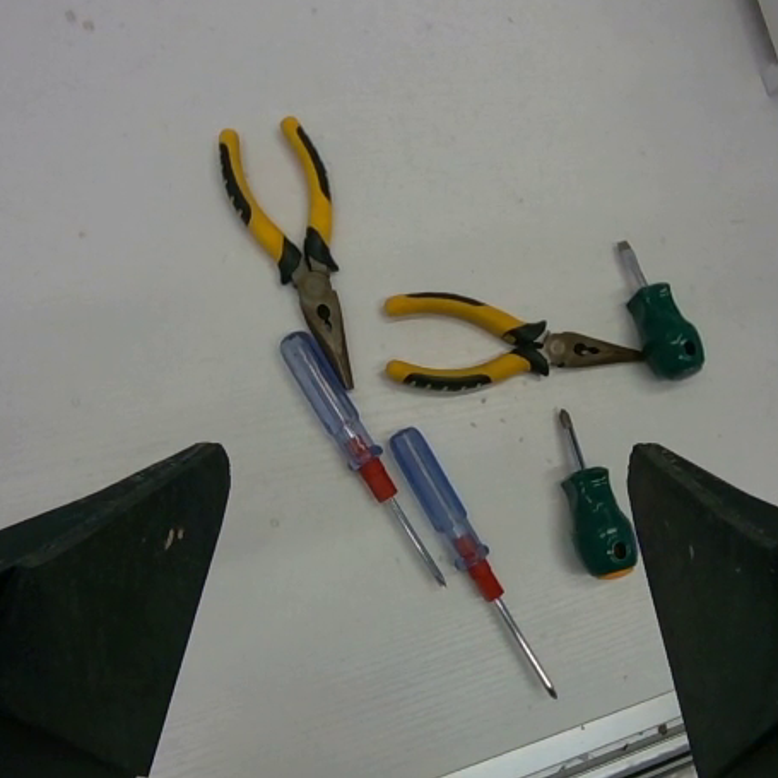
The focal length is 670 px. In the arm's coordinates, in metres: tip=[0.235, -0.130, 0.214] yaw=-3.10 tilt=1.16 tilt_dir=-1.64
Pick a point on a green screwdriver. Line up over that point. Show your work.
Green screwdriver: at (606, 546)
Spot straight below the gripper: (349, 519)
Gap right in the image ≈ 0.132 m
Gap up in the image ≈ -0.016 m
Image right, in the arm's axes = (cos(yaw), sin(yaw)) = (cos(-3.10), sin(-3.10)) = (-0.999, -0.042)
Image up, in the arm's axes = (-sin(yaw), cos(yaw)) = (0.042, -0.999)
Move = gap right × image right + gap up × image up = 0.132 × (-0.999, -0.042) + (-0.016) × (0.042, -0.999) = (-0.133, 0.010) m
Target = tip + move = (0.235, -0.130) + (-0.133, 0.010) = (0.102, -0.120) m
Length of the move = √((-0.133)² + 0.010²) = 0.133 m
Lined up before moving (within 0.02 m)? 0.133 ≥ 0.02, so no
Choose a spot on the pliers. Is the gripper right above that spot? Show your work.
Pliers: at (308, 267)
Spot straight below the gripper: (349, 519)
Gap right in the image ≈ -0.028 m
Gap up in the image ≈ 0.136 m
Image right, in the arm's axes = (cos(yaw), sin(yaw)) = (cos(-3.10), sin(-3.10)) = (-0.999, -0.042)
Image up, in the arm's axes = (-sin(yaw), cos(yaw)) = (0.042, -0.999)
Move = gap right × image right + gap up × image up = -0.028 × (-0.999, -0.042) + 0.136 × (0.042, -0.999) = (0.034, -0.135) m
Target = tip + move = (0.235, -0.130) + (0.034, -0.135) = (0.269, -0.265) m
Length of the move = √(0.034² + (-0.135)²) = 0.139 m
Lined up (within 0.02 m)? 0.139 ≥ 0.02, so no
